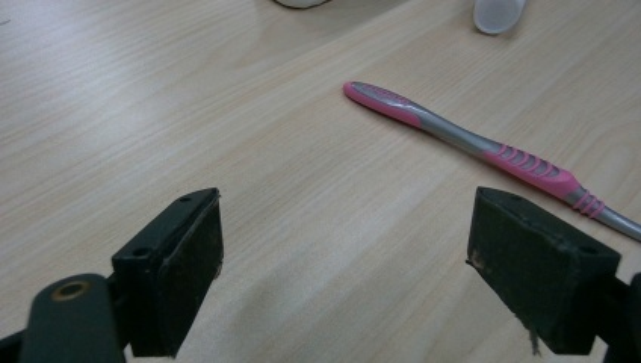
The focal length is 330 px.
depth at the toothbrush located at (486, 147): 15.4 cm
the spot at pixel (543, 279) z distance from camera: 6.9 cm
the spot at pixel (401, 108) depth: 16.7 cm
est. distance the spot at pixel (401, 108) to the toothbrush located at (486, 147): 4.5 cm
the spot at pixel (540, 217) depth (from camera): 7.6 cm
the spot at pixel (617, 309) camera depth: 6.0 cm
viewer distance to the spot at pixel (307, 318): 11.8 cm
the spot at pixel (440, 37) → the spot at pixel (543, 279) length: 19.1 cm
